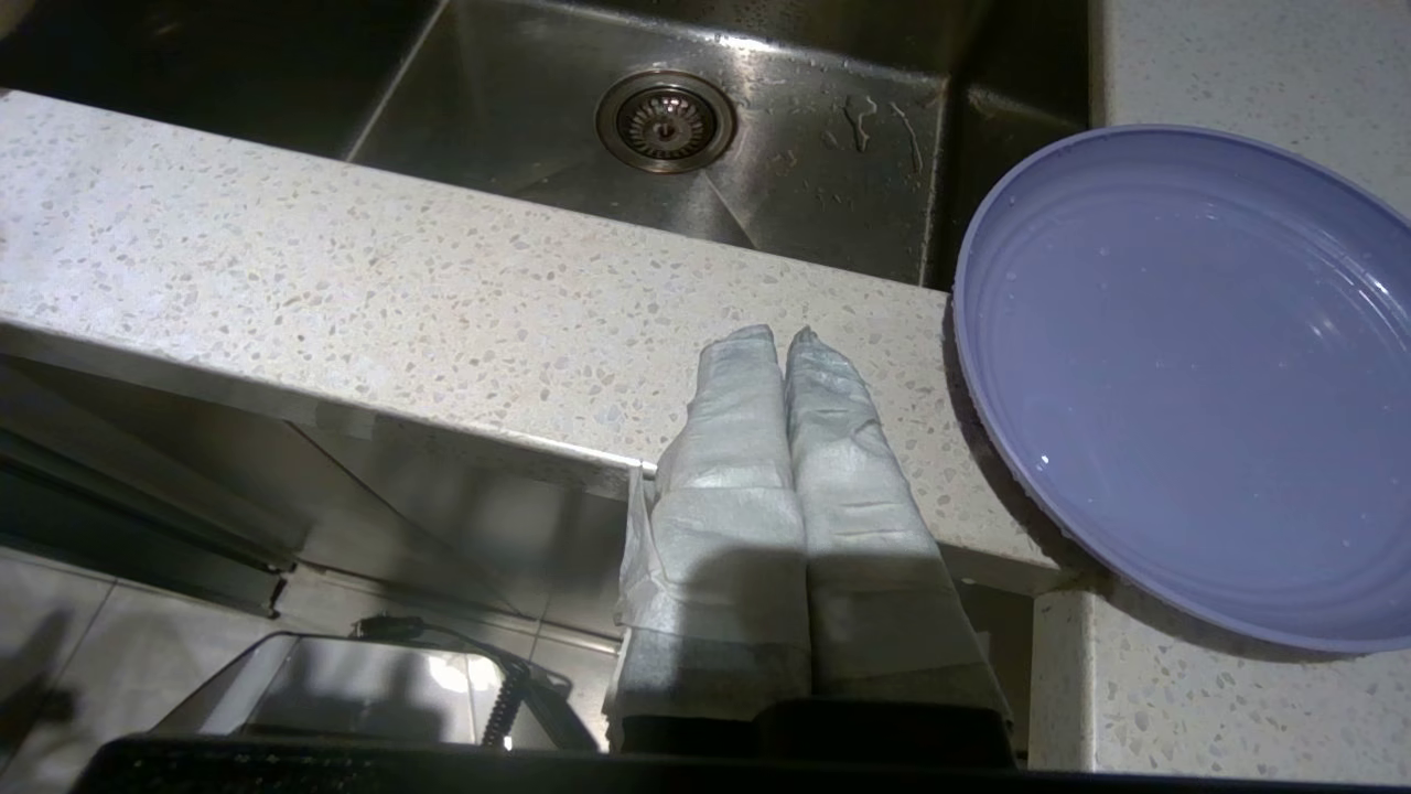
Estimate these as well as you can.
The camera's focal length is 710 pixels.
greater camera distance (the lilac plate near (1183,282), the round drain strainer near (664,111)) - the round drain strainer
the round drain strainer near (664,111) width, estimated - 11.2 cm
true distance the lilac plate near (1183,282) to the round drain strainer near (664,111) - 43.2 cm
